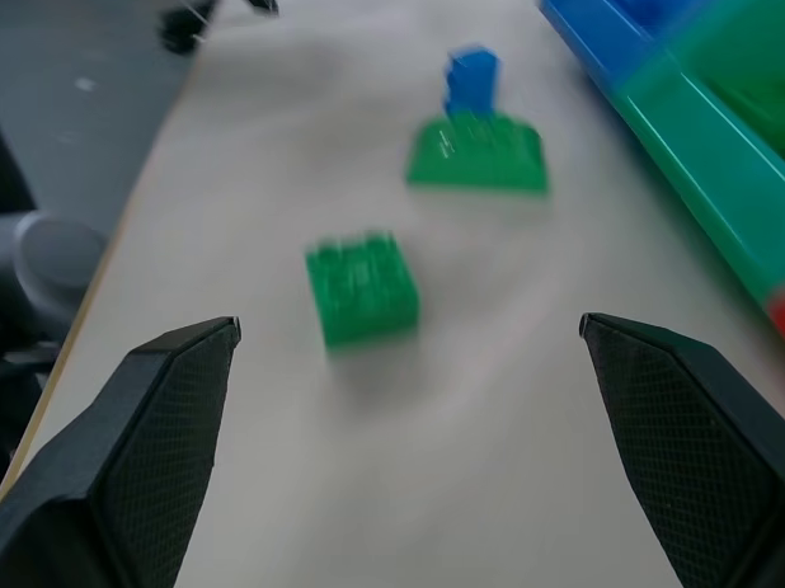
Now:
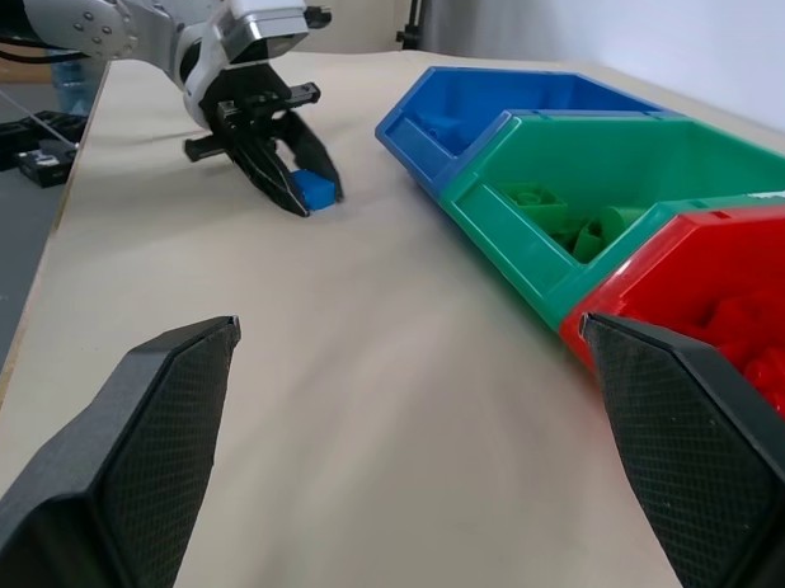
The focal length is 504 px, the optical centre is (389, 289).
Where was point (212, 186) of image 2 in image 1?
[336, 72]
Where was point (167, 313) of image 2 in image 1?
[263, 227]
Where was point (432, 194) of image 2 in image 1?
[605, 89]
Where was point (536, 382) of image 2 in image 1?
hidden
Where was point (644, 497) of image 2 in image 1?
on the gripper
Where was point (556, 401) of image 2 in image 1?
hidden
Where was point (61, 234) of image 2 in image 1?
[173, 127]
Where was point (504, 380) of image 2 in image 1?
hidden
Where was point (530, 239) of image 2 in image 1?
[749, 165]
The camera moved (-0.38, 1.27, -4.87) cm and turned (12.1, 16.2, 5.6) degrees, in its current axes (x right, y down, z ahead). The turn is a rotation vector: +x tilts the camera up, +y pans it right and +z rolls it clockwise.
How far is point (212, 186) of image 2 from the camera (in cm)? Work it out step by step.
Same point in image 1: (336, 72)
Lens distortion: small
With the camera's turn undone = (336, 72) rotated by (-12.1, -16.2, -5.6) degrees = (175, 191)
Disparity in x = 175 - 212 = -37 px
Pixels from centre = 175 - 389 = -214 px
Depth = (focal length · move right - pixels from centre · move ahead) / disparity = (504 · (-0.38) - (-214) · (-4.87)) / (-37) = (-191.52 - 1042.18) / (-37) = -1233.7 / (-37) = 33.3 cm
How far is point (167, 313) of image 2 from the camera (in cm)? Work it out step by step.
Same point in image 1: (263, 227)
Lens distortion: small
With the camera's turn undone = (263, 227) rotated by (-12.1, -16.2, -5.6) degrees = (94, 355)
Disparity in x = 94 - 167 = -73 px
Pixels from centre = 94 - 389 = -295 px
Depth = (focal length · move right - pixels from centre · move ahead) / disparity = (504 · (-0.38) - (-295) · (-4.87)) / (-73) = (-191.52 - 1436.65) / (-73) = -1628.17 / (-73) = 22.3 cm
